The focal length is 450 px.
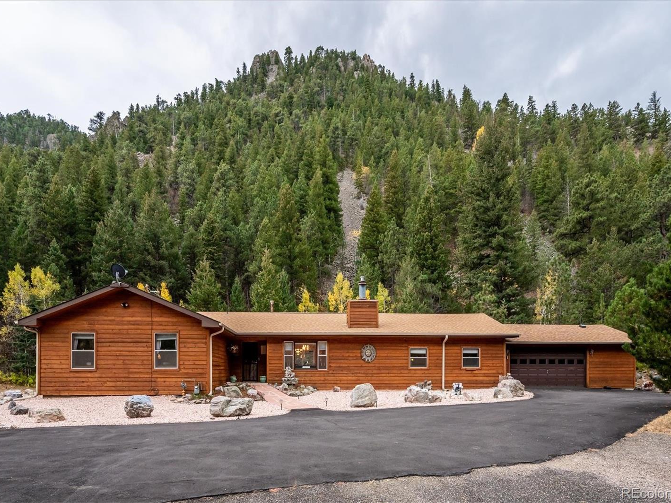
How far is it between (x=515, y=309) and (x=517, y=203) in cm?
915

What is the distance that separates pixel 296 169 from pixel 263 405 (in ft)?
173

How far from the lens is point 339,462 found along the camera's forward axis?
720cm

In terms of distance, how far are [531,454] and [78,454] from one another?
25.9 ft

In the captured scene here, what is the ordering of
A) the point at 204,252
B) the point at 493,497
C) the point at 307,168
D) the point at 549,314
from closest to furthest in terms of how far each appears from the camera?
the point at 493,497 → the point at 549,314 → the point at 204,252 → the point at 307,168

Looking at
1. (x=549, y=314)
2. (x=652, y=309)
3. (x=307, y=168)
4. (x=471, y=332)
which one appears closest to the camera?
(x=652, y=309)

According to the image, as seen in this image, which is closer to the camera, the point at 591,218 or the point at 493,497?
the point at 493,497

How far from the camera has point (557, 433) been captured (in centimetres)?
975

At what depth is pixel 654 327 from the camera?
12472mm

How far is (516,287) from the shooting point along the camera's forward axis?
32.4 metres

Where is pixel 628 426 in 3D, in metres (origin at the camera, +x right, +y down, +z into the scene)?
(6.76, 4.05, 10.66)

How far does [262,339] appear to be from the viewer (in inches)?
701

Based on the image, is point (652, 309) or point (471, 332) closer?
point (652, 309)

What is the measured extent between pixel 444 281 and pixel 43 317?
2747cm

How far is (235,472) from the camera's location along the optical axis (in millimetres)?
6561

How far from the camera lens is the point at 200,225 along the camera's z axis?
4300 cm

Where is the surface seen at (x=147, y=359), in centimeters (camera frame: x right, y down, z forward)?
(-638, 367, 1507)

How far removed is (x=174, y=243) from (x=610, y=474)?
36693 millimetres

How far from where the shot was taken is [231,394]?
14.3m

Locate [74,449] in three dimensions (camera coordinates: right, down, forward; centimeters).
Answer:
(-473, 358, 799)

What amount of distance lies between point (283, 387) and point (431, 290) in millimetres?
19390

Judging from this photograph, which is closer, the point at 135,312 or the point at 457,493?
the point at 457,493

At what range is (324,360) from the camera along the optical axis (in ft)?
58.6
